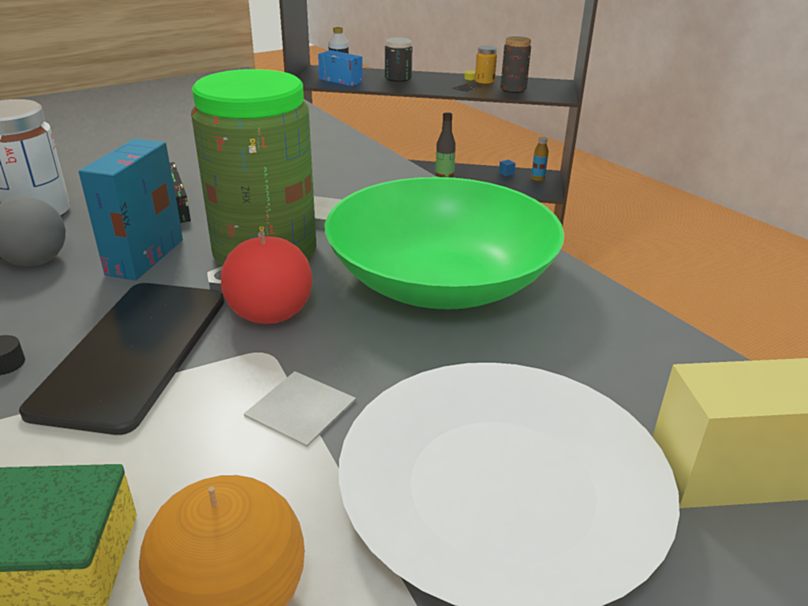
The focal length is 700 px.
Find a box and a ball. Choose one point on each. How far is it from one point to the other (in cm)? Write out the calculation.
Box: at (132, 207), depth ≈ 54.6 cm
Ball: at (30, 231), depth ≈ 55.1 cm
Gap across the image ≈ 8.4 cm
Depth gap = 55.1 - 54.6 = 0.5 cm
Total distance = √(gap across the image² + depth gap²) = √(8.4² + 0.5²) = 8.4 cm
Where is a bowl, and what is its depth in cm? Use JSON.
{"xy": [443, 240], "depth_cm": 62.1}
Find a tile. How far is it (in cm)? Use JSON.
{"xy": [300, 408], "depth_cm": 43.9}
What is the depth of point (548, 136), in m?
3.549
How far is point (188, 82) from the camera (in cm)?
103.9
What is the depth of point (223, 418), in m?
0.433
